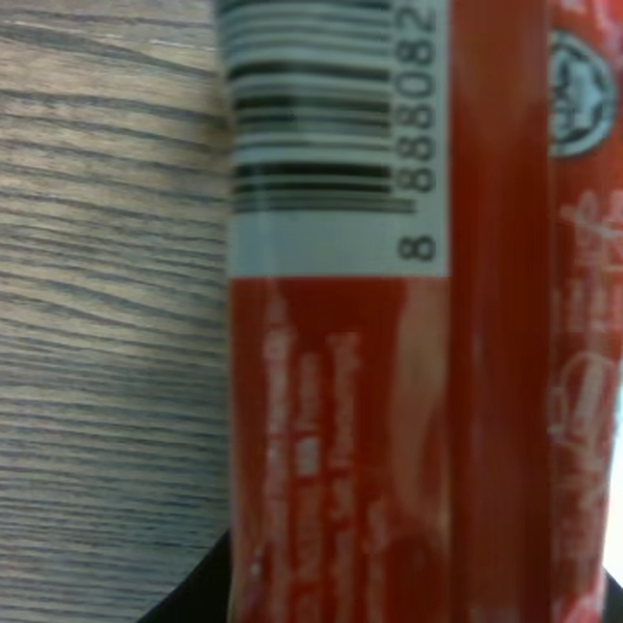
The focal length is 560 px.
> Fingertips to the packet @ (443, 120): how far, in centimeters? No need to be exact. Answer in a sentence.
From the end effector fingertips to the packet @ (443, 120) it is 7 cm.
